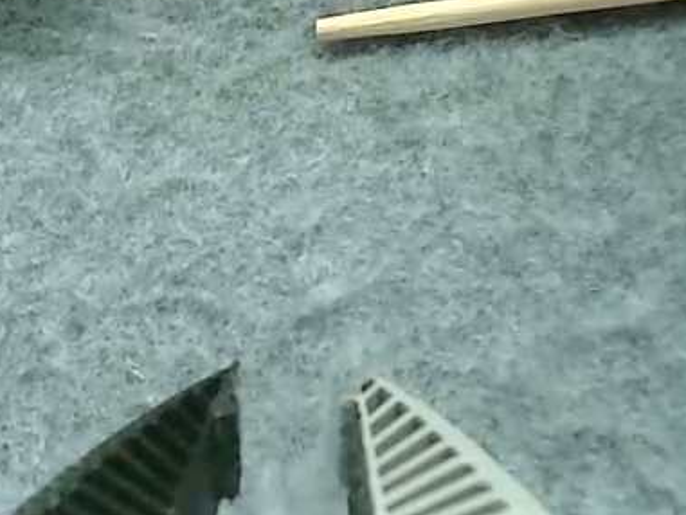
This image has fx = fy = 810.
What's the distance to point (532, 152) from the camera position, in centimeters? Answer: 16.0cm
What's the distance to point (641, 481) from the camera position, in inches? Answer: 5.6in
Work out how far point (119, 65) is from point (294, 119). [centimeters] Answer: 4.3cm
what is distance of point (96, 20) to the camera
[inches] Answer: 7.1in
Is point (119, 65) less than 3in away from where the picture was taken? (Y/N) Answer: N
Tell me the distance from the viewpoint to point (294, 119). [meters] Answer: 0.168m
